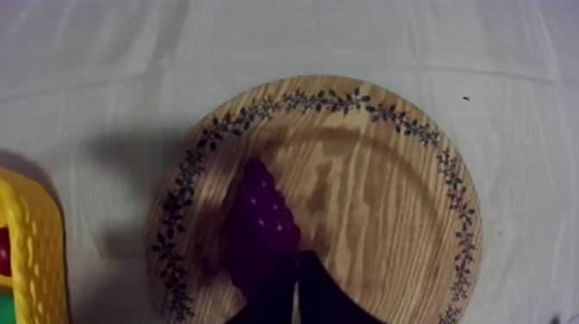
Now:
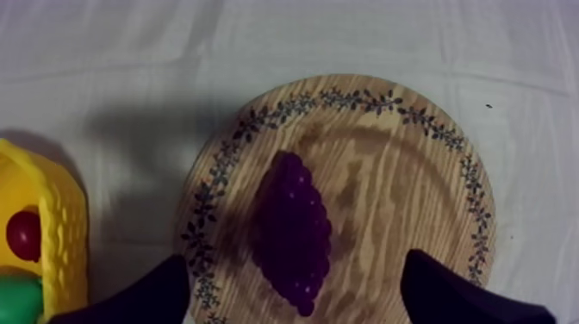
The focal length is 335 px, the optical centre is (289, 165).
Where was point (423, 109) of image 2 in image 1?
[393, 105]
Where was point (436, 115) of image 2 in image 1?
[407, 110]
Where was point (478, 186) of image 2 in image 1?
[459, 181]
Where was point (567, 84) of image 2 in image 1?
[550, 71]
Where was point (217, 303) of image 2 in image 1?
[191, 314]
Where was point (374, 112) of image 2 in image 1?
[341, 112]
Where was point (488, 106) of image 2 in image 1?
[466, 98]
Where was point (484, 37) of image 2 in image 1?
[456, 28]
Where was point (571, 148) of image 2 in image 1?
[559, 136]
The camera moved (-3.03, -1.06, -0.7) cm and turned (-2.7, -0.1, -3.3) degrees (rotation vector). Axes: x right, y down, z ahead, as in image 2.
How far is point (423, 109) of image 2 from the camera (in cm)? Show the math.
Same point in image 1: (393, 105)
Lens distortion: too large to triangulate
Depth ≈ 32.3 cm
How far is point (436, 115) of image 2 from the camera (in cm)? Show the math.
Same point in image 1: (407, 110)
Lens distortion: too large to triangulate
Depth ≈ 32.4 cm
